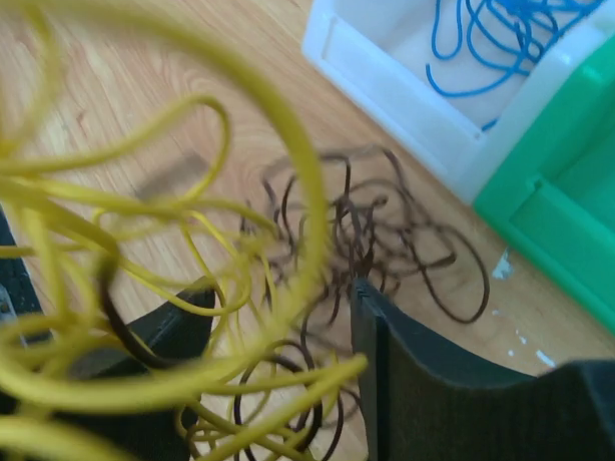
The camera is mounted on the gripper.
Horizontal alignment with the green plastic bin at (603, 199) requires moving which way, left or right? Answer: right
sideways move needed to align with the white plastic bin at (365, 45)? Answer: right 1.4 inches
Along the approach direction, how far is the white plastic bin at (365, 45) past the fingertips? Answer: about 4.5 inches
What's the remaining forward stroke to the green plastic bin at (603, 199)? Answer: about 2.1 inches
